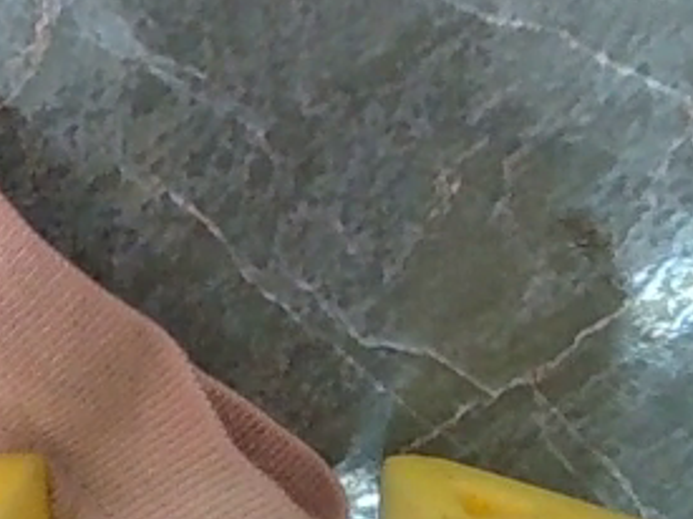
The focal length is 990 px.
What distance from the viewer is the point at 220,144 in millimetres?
83

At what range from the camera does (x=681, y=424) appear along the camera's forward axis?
94 millimetres

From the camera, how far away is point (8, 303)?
3.26 inches

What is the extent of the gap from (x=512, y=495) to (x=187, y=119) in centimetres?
4.1

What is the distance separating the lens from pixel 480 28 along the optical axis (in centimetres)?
8.0

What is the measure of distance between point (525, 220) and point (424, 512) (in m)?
0.025

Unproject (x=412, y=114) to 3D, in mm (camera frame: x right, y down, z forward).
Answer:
(5, -12, 82)

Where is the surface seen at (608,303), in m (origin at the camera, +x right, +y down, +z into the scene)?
(0.022, 0.003, 0.089)

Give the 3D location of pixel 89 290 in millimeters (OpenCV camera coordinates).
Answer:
(-22, 3, 84)

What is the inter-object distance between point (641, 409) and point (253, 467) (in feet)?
0.114

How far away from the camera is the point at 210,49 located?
0.080m

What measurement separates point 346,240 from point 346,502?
0.025 m

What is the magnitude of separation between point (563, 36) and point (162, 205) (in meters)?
0.036

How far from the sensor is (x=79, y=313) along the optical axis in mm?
84

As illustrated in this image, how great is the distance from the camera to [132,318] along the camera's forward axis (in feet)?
0.279

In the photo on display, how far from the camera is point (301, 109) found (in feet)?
0.269

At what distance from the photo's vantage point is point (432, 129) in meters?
0.083
